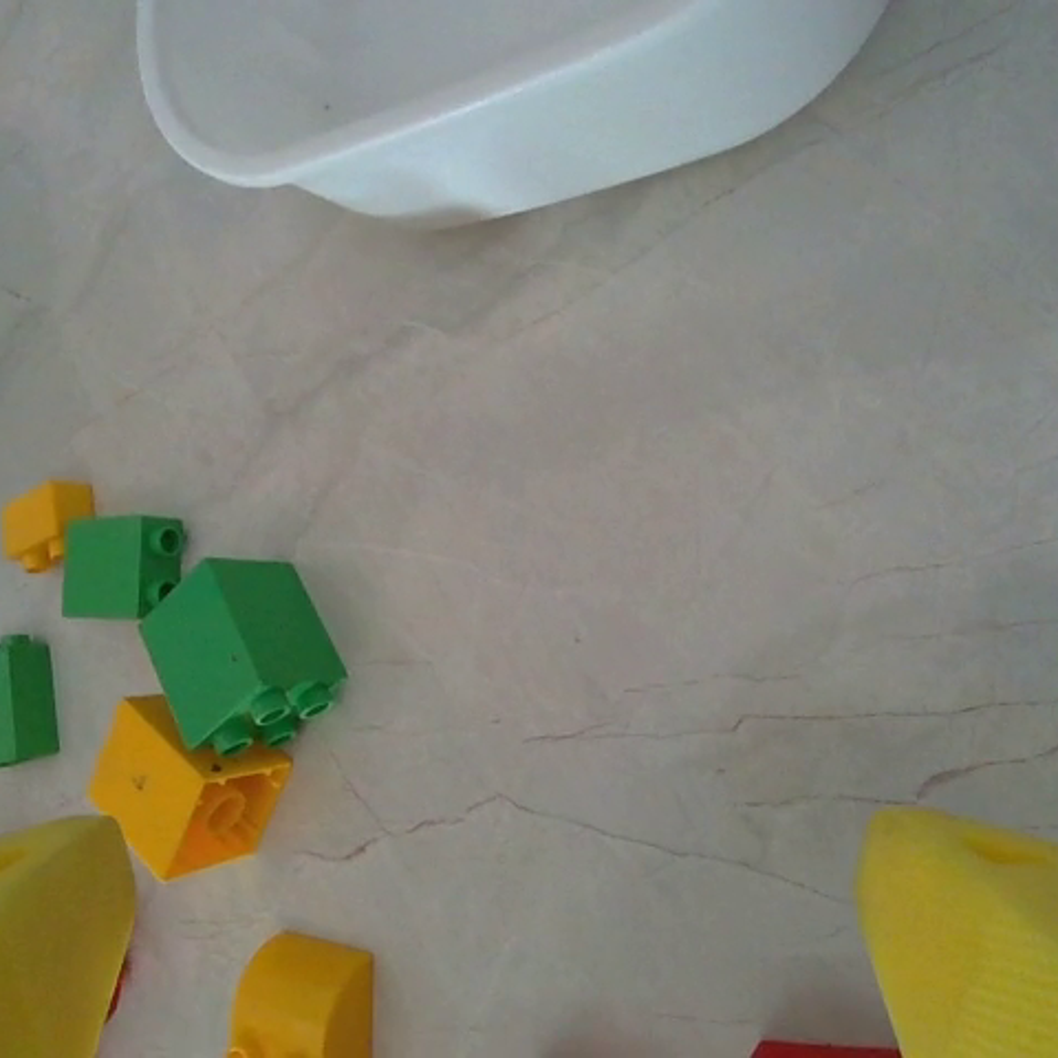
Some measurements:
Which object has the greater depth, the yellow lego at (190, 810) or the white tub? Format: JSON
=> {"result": "yellow lego"}
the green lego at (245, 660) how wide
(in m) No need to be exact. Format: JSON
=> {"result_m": 0.04}
